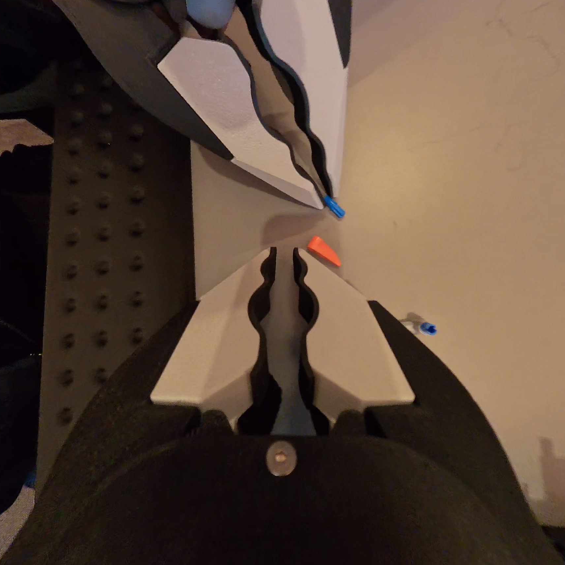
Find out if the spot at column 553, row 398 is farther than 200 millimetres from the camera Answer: no
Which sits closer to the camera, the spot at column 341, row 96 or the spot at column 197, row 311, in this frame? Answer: the spot at column 197, row 311
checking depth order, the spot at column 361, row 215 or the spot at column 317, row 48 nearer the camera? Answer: the spot at column 317, row 48
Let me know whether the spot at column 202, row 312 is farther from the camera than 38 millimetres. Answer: yes
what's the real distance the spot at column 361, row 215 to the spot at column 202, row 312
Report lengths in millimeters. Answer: approximately 114 millimetres
